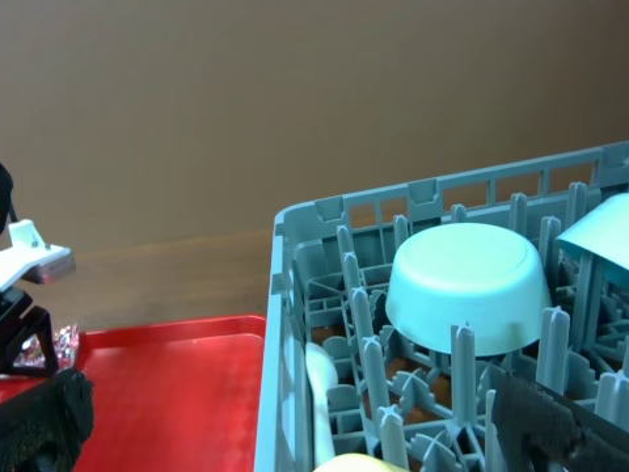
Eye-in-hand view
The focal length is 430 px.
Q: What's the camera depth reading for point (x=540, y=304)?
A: 0.287 m.
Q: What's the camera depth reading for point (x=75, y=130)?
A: 0.607 m.
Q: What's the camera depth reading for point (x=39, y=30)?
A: 0.549 m.
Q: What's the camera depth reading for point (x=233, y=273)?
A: 0.543 m.
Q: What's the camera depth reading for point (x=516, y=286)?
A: 0.273 m.
